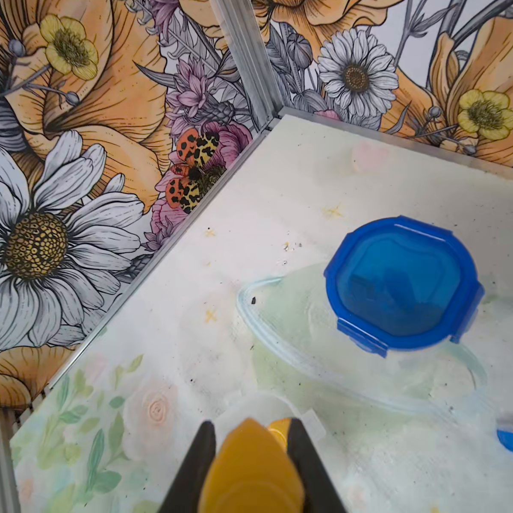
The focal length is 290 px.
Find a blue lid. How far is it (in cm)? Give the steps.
Pixel: (403, 289)
Opposite edges: (390, 218), (416, 349)
Size in the image = sqrt((416 - 390)**2 + (349 - 218)**2) = 134 px
Real size ~ 8.1 cm
Distance = focal length * real size / size in the image = 290 * 8.1 / 134 = 17.5 cm
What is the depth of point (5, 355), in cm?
45.7
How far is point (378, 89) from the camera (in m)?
0.39
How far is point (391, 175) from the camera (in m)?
0.38
